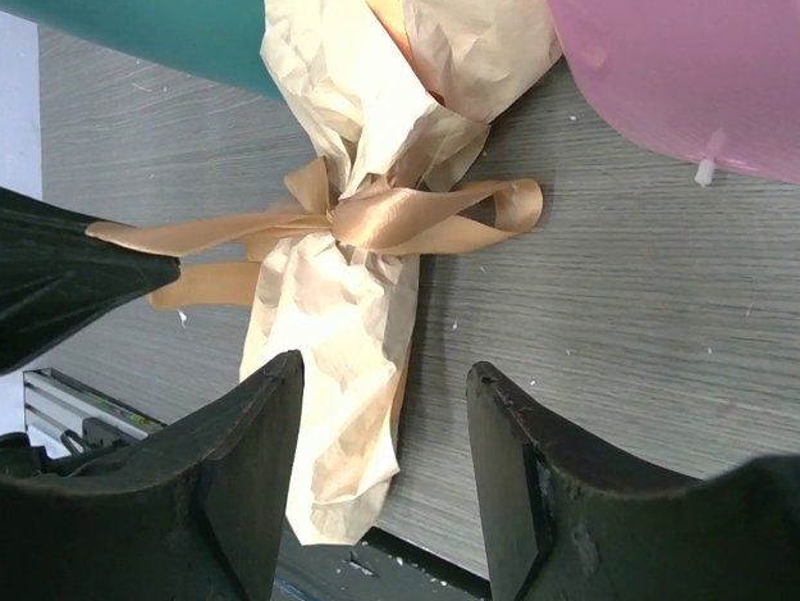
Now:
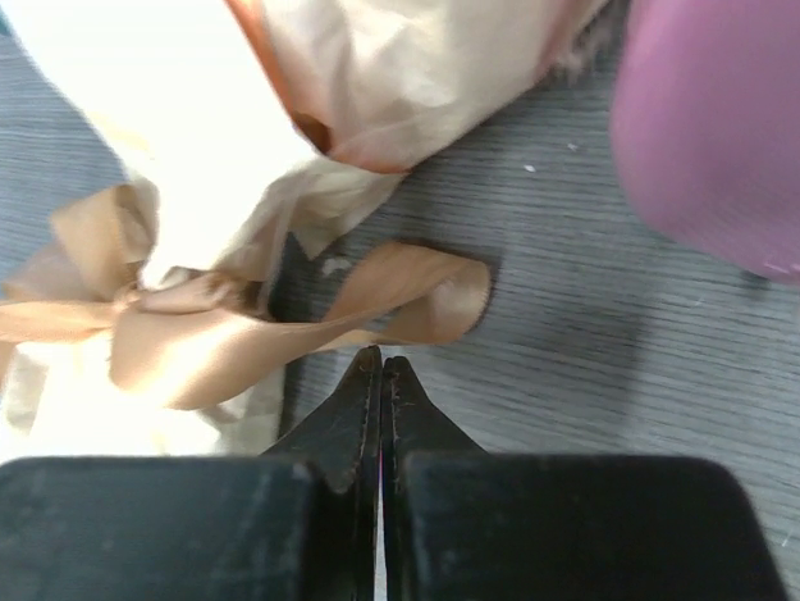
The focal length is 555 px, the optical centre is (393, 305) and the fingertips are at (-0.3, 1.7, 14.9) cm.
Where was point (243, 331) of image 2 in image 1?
[409, 195]
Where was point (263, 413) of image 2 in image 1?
[408, 287]
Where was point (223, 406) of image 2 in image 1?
[385, 275]
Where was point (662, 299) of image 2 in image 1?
[660, 180]
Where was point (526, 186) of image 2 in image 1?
[570, 129]
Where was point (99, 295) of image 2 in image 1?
[317, 218]
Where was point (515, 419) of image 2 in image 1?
[577, 274]
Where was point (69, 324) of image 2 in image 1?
[305, 232]
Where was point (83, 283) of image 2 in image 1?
[307, 212]
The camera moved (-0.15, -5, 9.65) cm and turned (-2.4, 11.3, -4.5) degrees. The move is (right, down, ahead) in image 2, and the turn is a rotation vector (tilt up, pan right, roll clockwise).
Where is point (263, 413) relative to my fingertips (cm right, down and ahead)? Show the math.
Match in image 1: (408, 287)
Lens distortion: small
Corrected for the turn = (408, 287) rotated by (2.4, -11.3, 4.5) degrees = (300, 260)
Disparity in y = 260 - 413 = -153 px
Pixels from centre = 260 - 305 = -45 px
Depth = (focal length × move down - pixels from centre × move ahead) / disparity = (555 × (-5) - (-45) × 9.65) / (-153) = (-2775 - (-434.25)) / (-153) = -2340.75 / (-153) = 15.3 cm
Right of the camera = (x - centre x) × depth / focal length = (263 - 393) × 15.3 / 555 = -3.6 cm
Down from the camera = (y - centre y) × depth / focal length = (413 - 305) × 15.3 / 555 = 3.0 cm
Offset = (right, down, depth) - fingertips = (-3.6, 3.0, 15.3) - (-0.3, 1.7, 14.9) = (-3.3, 1.3, 0.4) cm
Between the fingers? maybe
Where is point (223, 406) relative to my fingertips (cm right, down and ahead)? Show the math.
Match in image 1: (385, 275)
Lens distortion: small
Corrected for the turn = (385, 275) rotated by (2.4, -11.3, 4.5) degrees = (277, 246)
Disparity in y = 246 - 406 = -160 px
Pixels from centre = 246 - 305 = -59 px
Depth = (focal length × move down - pixels from centre × move ahead) / disparity = (555 × (-5) - (-59) × 9.65) / (-160) = (-2775 - (-569.35)) / (-160) = -2205.65 / (-160) = 13.8 cm
Right of the camera = (x - centre x) × depth / focal length = (223 - 393) × 13.8 / 555 = -4.2 cm
Down from the camera = (y - centre y) × depth / focal length = (406 - 305) × 13.8 / 555 = 2.5 cm
Offset = (right, down, depth) - fingertips = (-4.2, 2.5, 13.8) - (-0.3, 1.7, 14.9) = (-3.9, 0.8, -1.1) cm
Between the fingers? maybe
